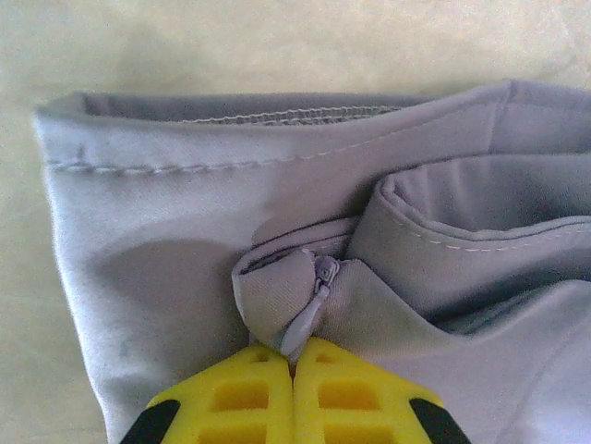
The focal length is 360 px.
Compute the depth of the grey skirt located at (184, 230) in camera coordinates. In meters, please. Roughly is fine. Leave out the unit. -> 0.07
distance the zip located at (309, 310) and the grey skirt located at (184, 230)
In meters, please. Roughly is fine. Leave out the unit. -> 0.03
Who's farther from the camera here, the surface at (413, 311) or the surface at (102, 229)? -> surface at (413, 311)
